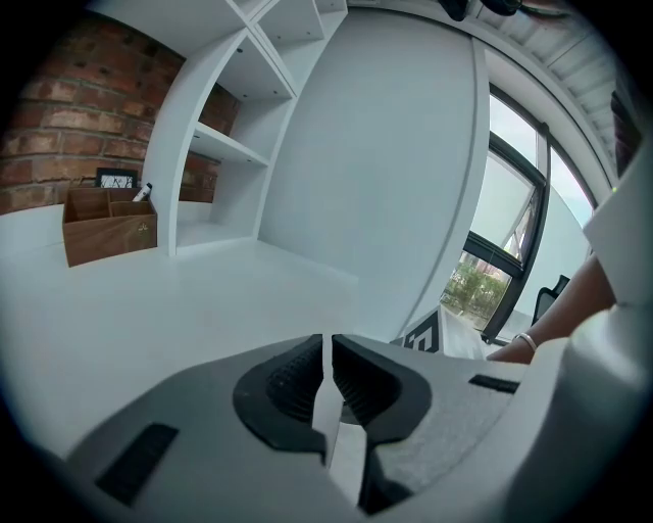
- how much behind point (363, 401) is point (422, 264)
- 0.637 m
- How long would a straight line from point (422, 264) to point (430, 141) be?
- 0.625 m
- depth of point (446, 221) relative to point (303, 280), how much more
- 0.289 m
